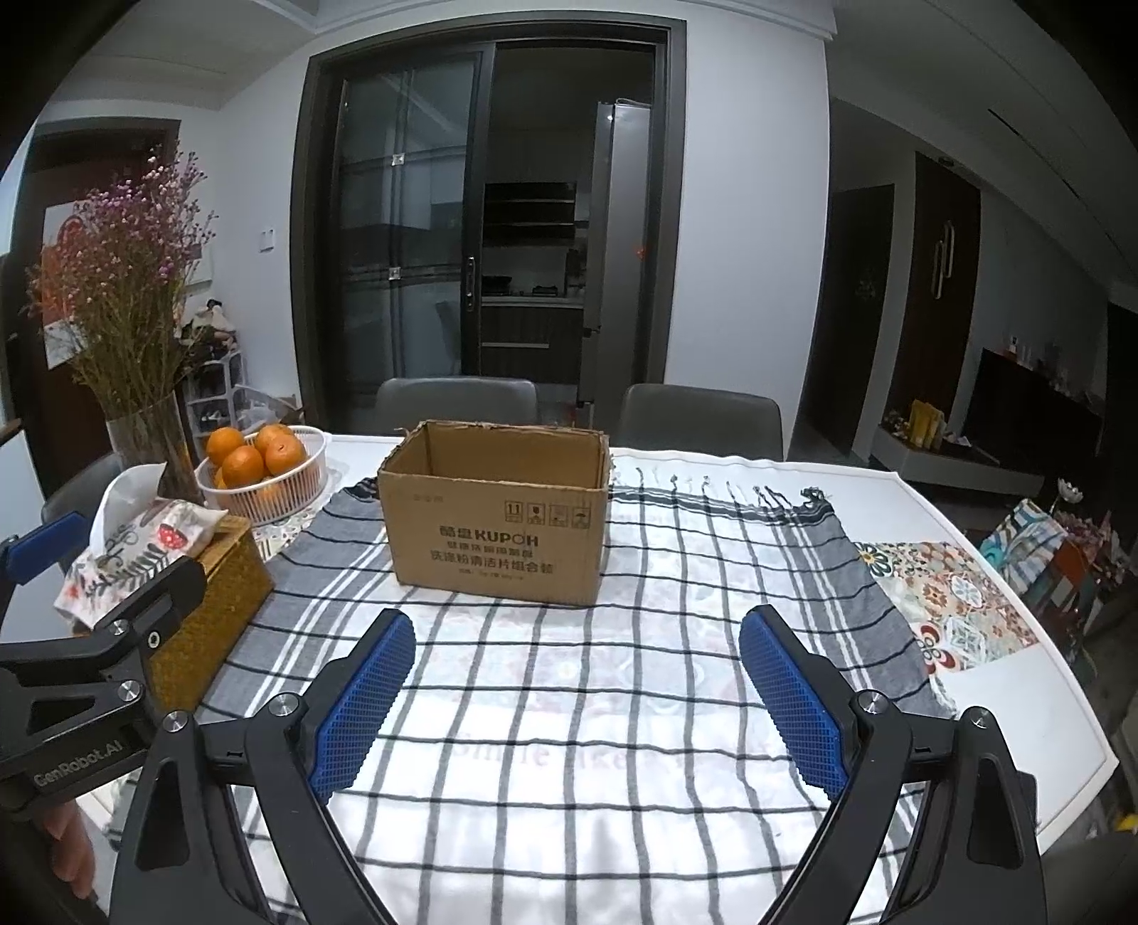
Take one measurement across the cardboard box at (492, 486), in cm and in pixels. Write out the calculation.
Real size ≈ 20.7 cm
Edges: (484, 595), (498, 424)
Size in the image = sqrt((498 - 484)^2 + (595 - 424)^2) = 172 px
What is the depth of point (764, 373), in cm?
157.7
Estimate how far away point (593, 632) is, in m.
0.44
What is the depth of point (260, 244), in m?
1.31
